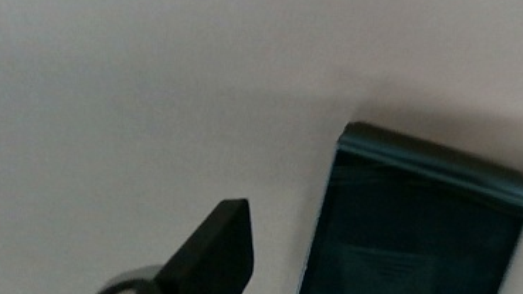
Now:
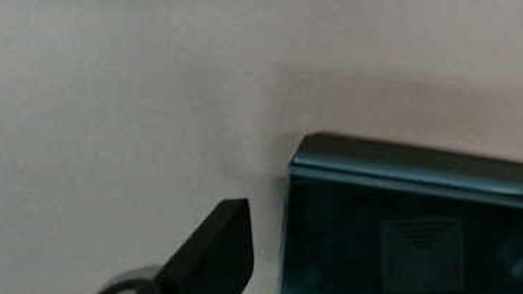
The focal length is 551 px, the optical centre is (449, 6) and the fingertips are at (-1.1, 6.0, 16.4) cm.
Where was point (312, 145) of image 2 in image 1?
[354, 129]
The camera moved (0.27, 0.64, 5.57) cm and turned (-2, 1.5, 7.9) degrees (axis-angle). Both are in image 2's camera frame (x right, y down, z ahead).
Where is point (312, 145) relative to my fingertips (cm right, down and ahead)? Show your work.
Match in image 1: (354, 129)
Lens distortion: small
Corrected for the turn = (354, 129) rotated by (2, -1.5, -7.9) degrees = (356, 122)
Shift in x = 356 - 312 = 44 px
Pixels from centre = 356 - 449 = -93 px
Depth = (focal length * move right - pixels from centre * move ahead) / shift = (551 * 0.27 - (-93) * 5.57) / 44 = (148.77 - (-518.01)) / 44 = 666.78 / 44 = 15.2 cm
Right of the camera = (x - centre x) * depth / focal length = (312 - 449) * 15.2 / 551 = -3.8 cm
Down from the camera = (y - centre y) * depth / focal length = (145 - 6) * 15.2 / 551 = 3.8 cm
From the fingertips = (right, down, depth) - fingertips = (-3.8, 3.8, 15.2) - (-1.1, 6.0, 16.4) = (-2.7, -2.2, -1.2) cm
Would closing now pinch that exact spot? no
